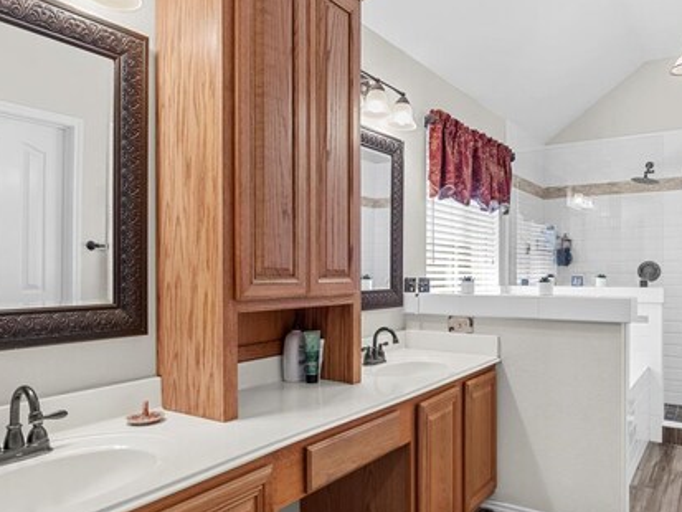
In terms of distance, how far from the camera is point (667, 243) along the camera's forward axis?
15.4ft

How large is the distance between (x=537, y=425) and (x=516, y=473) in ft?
0.95

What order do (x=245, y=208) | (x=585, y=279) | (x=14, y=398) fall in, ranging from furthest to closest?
(x=585, y=279), (x=245, y=208), (x=14, y=398)

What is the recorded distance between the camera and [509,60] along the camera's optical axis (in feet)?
12.3

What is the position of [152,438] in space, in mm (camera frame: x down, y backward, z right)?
(502, -1541, -513)

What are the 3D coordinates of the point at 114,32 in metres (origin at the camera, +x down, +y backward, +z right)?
(-0.69, -1.77, -0.69)

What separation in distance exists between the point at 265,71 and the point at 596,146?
428cm

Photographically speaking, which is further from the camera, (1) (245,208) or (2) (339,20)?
(2) (339,20)

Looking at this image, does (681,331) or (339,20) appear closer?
(339,20)

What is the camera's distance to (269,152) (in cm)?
181

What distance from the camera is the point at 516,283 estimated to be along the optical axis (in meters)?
4.47

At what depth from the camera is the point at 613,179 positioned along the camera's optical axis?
16.4ft

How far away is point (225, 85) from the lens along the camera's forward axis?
1698mm

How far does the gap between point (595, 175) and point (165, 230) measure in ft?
14.7

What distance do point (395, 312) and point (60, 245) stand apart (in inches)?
72.3

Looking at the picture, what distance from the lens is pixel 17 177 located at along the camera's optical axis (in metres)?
1.57

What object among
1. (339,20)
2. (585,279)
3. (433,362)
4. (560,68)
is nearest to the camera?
(339,20)

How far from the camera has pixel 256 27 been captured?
70.2 inches

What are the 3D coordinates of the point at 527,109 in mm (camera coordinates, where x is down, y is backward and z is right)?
(-1243, -4555, 1593)

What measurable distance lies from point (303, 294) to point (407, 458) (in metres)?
0.78

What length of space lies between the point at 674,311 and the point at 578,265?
3.03ft

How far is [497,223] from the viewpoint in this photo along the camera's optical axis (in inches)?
168
